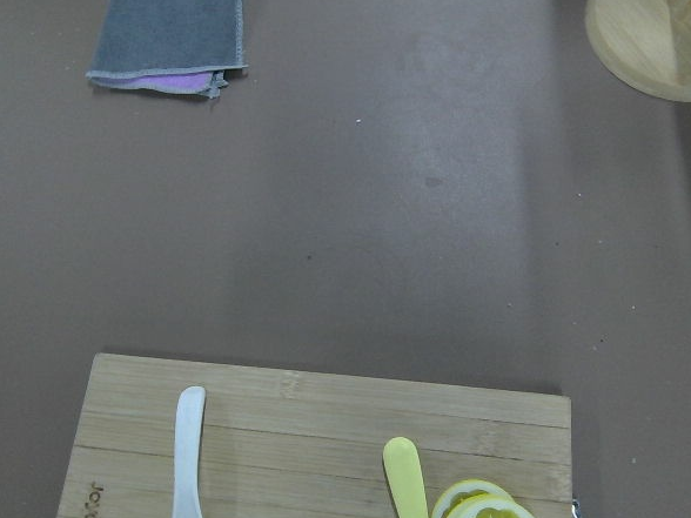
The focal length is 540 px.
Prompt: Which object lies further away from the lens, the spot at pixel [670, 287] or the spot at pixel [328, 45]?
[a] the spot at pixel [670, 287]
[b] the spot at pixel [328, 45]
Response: b

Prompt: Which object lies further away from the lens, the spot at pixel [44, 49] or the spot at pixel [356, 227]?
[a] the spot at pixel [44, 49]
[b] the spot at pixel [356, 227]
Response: a

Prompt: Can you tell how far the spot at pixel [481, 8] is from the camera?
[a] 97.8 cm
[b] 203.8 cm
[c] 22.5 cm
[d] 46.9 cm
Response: d

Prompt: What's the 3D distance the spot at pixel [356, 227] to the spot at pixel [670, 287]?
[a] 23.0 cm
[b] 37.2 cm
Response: a

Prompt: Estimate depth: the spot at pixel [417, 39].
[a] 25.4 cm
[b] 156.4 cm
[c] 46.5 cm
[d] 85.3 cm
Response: c

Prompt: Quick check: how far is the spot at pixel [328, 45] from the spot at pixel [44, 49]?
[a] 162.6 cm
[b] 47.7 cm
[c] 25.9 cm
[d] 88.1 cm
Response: c

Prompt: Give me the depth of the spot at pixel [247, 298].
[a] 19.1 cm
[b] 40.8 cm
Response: b

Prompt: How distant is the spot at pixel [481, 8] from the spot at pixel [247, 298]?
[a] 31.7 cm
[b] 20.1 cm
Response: a

